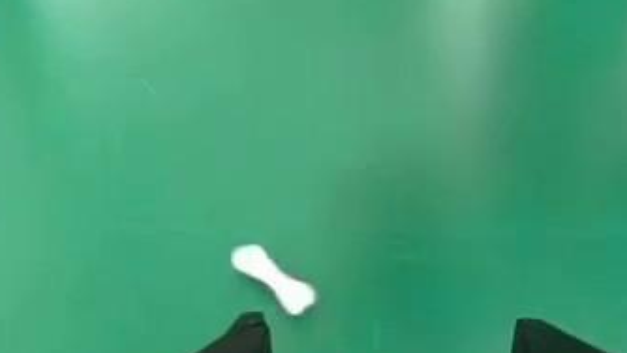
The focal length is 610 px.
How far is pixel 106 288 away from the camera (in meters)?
0.167

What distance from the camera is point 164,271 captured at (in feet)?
0.558

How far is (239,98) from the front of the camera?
21.2 centimetres

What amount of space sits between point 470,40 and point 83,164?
0.142 m

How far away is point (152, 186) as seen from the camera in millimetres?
189

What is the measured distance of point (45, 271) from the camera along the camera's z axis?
171 millimetres

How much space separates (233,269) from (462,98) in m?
0.099

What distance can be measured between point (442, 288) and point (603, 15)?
0.142 m

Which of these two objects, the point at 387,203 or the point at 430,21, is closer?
the point at 387,203

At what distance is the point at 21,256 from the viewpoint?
0.174m

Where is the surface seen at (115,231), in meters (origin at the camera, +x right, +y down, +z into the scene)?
(-0.057, 0.016, 0.179)

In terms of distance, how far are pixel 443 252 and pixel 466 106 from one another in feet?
0.196

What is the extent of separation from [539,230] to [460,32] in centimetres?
8.9

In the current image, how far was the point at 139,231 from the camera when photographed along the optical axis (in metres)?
0.179

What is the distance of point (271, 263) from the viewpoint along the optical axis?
0.554 feet

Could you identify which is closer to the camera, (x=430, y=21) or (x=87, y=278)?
(x=87, y=278)

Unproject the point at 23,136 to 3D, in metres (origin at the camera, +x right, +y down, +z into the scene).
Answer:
(-0.094, -0.013, 0.203)

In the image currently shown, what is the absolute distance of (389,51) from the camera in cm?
22.5

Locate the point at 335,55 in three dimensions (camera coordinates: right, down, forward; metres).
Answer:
(0.008, -0.043, 0.224)
